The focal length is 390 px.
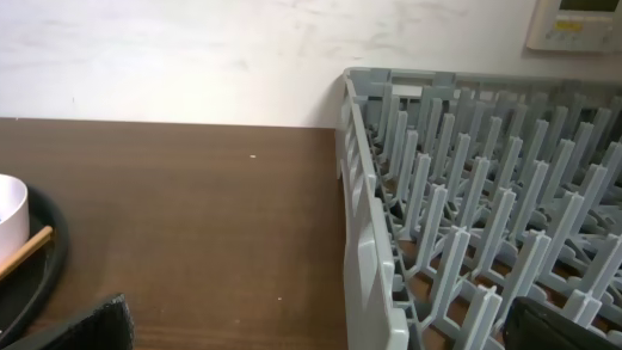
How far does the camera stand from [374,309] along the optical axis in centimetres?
20.5

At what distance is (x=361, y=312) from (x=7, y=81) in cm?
64.2

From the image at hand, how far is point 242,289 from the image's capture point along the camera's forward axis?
0.324m

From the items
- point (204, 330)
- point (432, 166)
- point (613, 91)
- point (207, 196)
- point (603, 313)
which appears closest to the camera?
point (204, 330)

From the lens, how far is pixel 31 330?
0.935 ft

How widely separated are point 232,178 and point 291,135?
0.147 meters

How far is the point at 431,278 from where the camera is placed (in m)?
0.334

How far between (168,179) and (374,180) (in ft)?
0.955

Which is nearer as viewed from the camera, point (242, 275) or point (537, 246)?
point (537, 246)

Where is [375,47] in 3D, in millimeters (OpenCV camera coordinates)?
(94, -185, 559)

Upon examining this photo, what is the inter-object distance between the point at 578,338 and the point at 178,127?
59.8cm

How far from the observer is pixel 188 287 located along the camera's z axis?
1.065 feet

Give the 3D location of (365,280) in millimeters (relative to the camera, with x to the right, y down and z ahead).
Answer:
(34, 64, 237)

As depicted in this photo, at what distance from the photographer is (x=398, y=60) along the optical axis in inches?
22.37

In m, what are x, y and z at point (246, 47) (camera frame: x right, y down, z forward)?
(-0.093, -0.185, 0.559)

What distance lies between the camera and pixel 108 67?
1.882 feet

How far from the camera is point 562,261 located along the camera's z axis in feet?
1.151

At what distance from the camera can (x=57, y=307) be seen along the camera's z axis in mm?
302

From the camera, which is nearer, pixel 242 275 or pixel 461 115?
pixel 242 275

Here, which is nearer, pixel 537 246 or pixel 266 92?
pixel 537 246

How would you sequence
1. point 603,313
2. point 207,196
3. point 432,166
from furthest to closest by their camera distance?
point 432,166 > point 207,196 > point 603,313

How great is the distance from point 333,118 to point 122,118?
0.336 m

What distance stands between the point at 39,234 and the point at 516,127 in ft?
1.892
